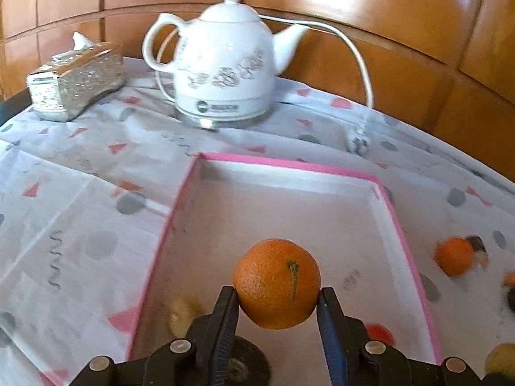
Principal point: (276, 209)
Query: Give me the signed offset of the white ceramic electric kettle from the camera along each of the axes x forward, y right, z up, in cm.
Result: (29.3, -6.1, 18.8)
